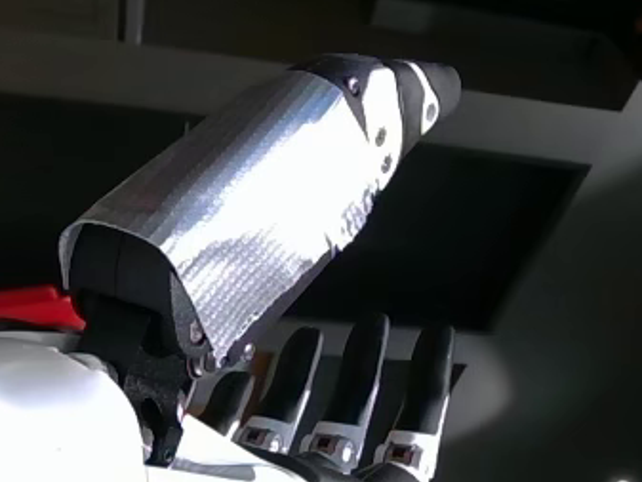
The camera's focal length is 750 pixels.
In camera coordinates, the surface at 581,341 has a depth of 11.3 ft.
Going straight from the surface at 486,279 to the surface at 541,309 covers 1.1 ft.
In camera coordinates, the surface at 176,120 has a depth of 8.1 ft.
Taking depth into account, the surface at 581,341 and the surface at 176,120 are 6.9 ft apart.
The camera sees the surface at 606,481 at a depth of 14.2 ft.
The distance of the surface at 599,423 from the surface at 606,481 is about 2.0 ft.
